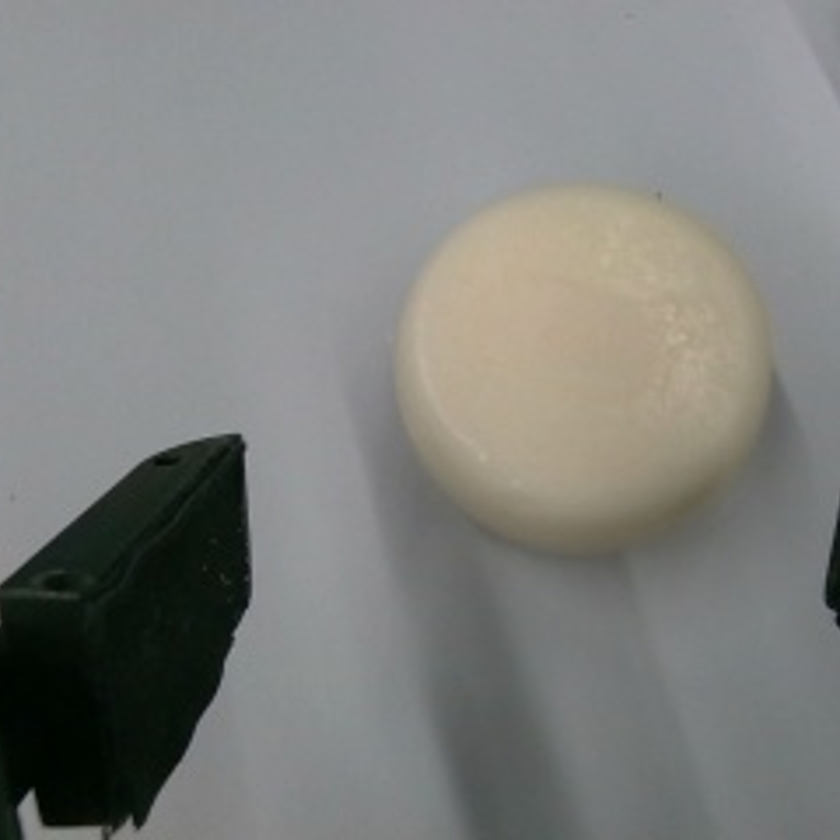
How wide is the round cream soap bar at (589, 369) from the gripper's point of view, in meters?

Roughly 0.062 m.

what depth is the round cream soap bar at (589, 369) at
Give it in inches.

Looks like 4.7 in.

